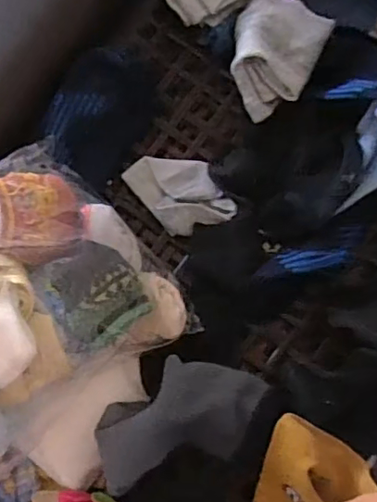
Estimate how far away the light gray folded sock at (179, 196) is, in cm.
52.7
